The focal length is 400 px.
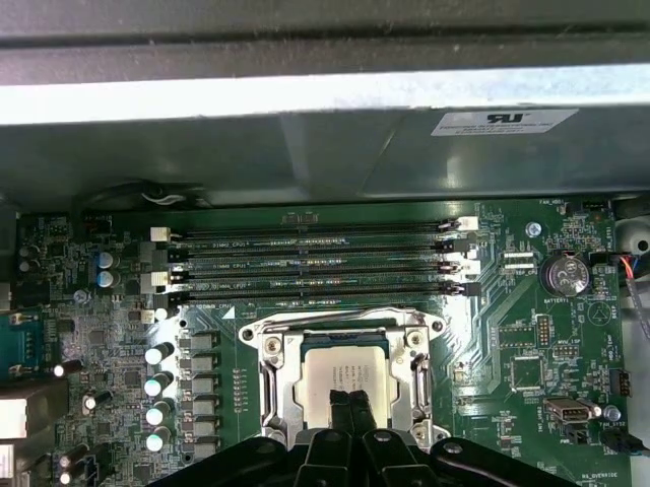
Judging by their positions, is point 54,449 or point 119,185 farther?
point 54,449

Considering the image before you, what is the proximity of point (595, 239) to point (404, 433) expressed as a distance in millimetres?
159

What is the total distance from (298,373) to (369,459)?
93mm

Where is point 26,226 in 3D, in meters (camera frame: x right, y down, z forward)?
(-0.149, -0.011, 0.199)

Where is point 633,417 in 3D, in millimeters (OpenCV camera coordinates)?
(167, 92, 215)

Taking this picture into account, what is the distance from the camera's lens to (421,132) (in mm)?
102

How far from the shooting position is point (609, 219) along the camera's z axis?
206mm

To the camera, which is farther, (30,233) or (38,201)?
(30,233)

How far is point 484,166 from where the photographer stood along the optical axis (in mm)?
142

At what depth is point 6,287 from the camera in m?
0.174

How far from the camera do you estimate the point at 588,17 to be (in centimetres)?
5.3

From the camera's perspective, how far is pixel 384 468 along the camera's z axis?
0.097 metres

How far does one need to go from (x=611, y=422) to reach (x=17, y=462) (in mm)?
279

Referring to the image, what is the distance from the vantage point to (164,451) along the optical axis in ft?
0.643

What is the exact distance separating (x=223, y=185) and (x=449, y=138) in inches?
3.96

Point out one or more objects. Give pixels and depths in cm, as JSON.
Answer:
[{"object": "coin battery", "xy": [566, 275], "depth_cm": 19.8}, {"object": "cpu cover", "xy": [272, 390], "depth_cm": 19.3}]

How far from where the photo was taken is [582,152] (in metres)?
0.127

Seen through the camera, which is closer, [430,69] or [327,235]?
[430,69]
